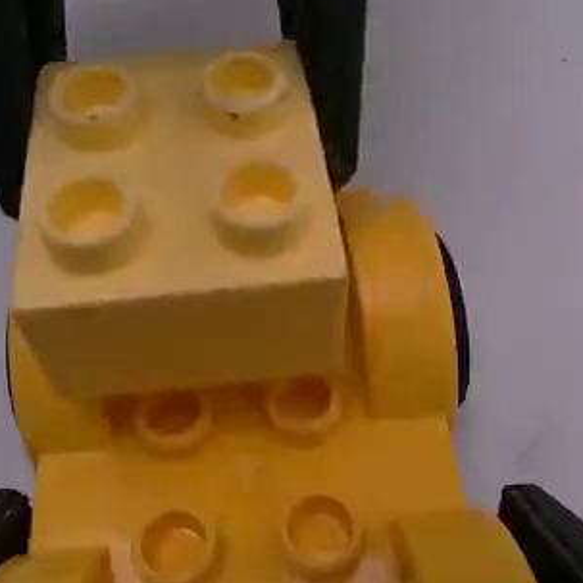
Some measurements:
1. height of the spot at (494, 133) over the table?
0 cm.
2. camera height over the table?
11 cm.
